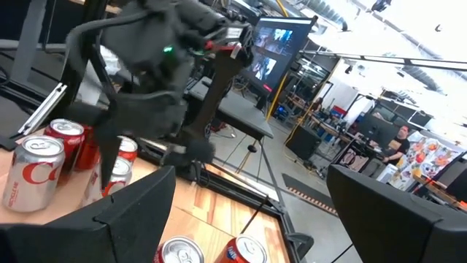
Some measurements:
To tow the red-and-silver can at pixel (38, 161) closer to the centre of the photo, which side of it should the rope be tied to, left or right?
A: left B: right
B
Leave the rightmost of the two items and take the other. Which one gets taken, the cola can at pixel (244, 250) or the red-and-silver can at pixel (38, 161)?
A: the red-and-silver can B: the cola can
A
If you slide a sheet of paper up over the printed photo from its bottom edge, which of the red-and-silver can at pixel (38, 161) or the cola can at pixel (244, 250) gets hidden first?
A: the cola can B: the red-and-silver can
A
